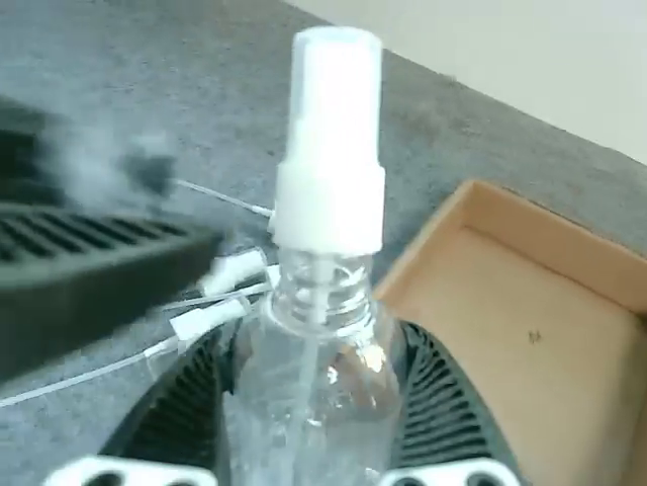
The distance from the camera to point 176,197 comes out to 0.326 meters.
The distance from the camera to point 202,168 comes out to 0.348 meters.
The distance from the camera to point 609,134 comes out to 0.391 meters.
The distance from the camera to point 441,24 comes out to 0.431 meters.
The distance from the camera to point 624,163 comes out to 0.386 meters.
